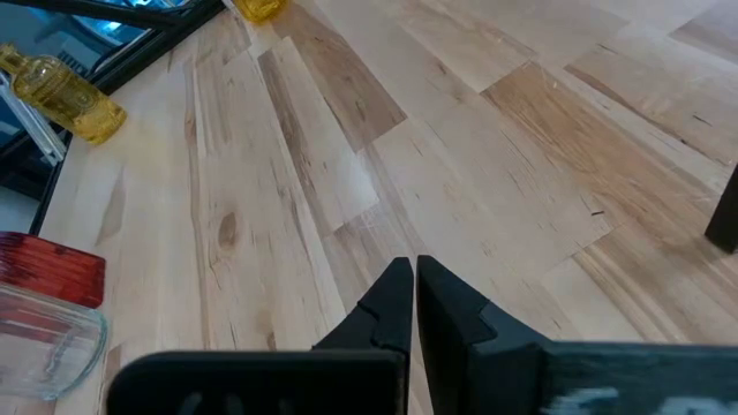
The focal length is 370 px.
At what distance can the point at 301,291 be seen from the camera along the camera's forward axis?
0.704 feet

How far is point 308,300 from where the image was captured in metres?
0.209

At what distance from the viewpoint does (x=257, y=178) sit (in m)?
0.292

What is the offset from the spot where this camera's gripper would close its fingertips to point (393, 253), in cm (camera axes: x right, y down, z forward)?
(-0.1, 0.6, 9.2)

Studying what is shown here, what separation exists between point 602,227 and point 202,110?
393mm

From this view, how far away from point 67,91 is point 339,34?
0.347 metres

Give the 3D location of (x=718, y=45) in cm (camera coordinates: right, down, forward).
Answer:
(16.8, -8.0, 18.2)

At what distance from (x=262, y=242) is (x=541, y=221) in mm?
172

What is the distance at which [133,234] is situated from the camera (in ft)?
1.080

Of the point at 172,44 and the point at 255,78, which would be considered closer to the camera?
the point at 255,78

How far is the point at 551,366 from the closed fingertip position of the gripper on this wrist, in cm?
7.2

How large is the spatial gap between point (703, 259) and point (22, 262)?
0.399 metres

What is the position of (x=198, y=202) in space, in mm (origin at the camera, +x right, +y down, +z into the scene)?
(-148, -5, 311)

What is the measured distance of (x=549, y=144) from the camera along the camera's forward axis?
7.66 inches

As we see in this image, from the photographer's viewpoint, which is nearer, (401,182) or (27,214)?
(401,182)

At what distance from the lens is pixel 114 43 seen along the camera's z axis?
65.4 cm

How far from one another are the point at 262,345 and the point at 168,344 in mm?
78

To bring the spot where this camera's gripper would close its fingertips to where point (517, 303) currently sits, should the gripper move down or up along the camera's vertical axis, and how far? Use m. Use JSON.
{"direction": "down", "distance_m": 0.023}

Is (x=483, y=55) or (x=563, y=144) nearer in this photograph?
(x=563, y=144)

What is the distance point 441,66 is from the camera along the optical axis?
267 millimetres

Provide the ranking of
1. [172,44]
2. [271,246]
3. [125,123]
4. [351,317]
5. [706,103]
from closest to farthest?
[351,317] → [706,103] → [271,246] → [125,123] → [172,44]

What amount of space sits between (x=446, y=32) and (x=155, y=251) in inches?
11.34

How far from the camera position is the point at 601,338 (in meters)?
0.141

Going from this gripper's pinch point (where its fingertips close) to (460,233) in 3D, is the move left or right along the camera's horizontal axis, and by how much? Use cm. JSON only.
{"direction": "right", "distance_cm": 3.2}

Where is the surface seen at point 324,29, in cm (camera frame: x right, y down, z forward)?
(-5.2, -18.1, 37.7)

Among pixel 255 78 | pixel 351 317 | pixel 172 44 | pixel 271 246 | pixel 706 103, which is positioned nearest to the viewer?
pixel 351 317

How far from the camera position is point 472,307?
0.238 feet
